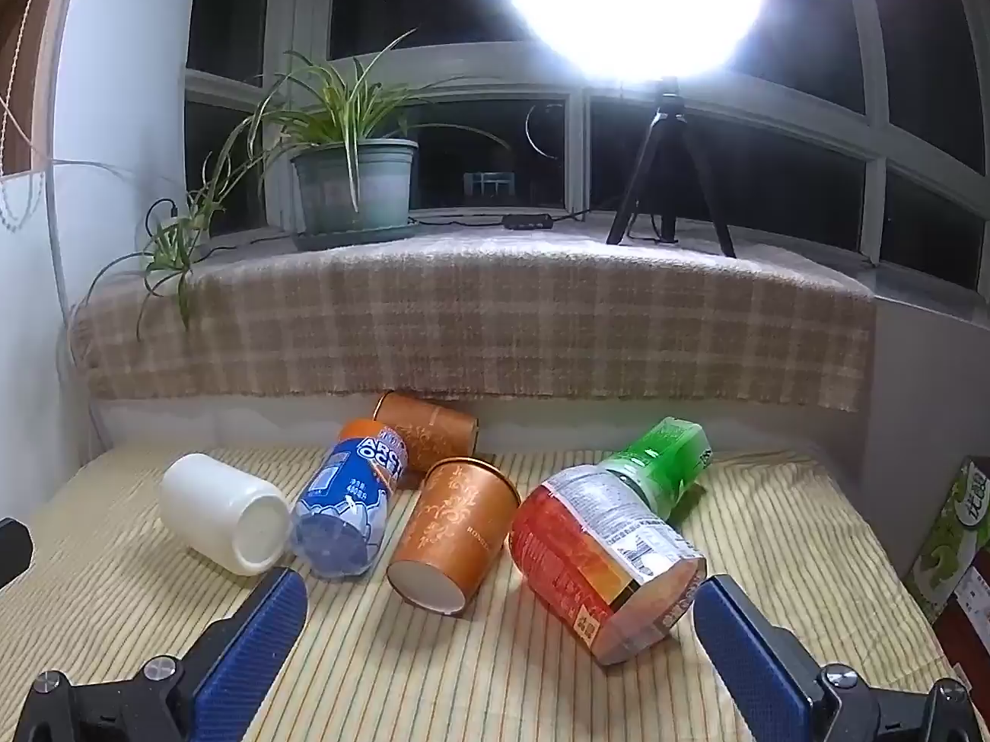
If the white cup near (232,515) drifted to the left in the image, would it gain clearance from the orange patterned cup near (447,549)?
Yes
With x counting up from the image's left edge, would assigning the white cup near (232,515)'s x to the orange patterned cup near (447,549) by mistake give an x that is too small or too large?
Too small
